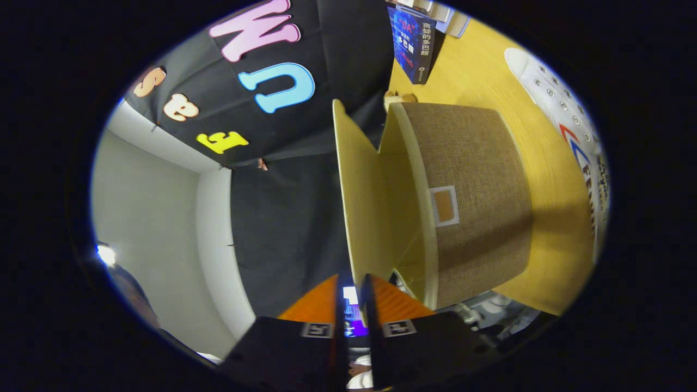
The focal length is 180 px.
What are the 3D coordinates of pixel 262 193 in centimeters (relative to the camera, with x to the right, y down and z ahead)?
(-66.6, -8.6, 119.7)

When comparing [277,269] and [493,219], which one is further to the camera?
[277,269]

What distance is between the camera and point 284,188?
3.901 ft

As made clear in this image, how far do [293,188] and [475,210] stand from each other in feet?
3.844

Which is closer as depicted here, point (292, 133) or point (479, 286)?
point (479, 286)

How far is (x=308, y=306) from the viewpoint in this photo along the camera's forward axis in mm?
87

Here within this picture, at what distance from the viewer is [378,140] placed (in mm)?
1098

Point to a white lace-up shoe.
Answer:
(566, 109)

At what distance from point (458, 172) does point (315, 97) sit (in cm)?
85.5

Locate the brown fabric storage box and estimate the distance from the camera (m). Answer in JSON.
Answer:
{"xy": [479, 218], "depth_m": 0.150}

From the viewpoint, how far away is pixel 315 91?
679 millimetres

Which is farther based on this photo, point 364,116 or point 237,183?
point 237,183

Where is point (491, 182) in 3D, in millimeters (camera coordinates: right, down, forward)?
(153, -26, 154)

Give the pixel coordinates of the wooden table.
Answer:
[474,71]

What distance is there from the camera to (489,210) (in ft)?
0.494

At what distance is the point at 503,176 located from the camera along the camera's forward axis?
155mm

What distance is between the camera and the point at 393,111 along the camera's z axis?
6.85 inches

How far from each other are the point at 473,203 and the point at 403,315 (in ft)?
0.461

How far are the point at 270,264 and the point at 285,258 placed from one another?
14.5cm

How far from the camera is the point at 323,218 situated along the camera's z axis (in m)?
1.144

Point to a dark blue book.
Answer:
(412, 43)
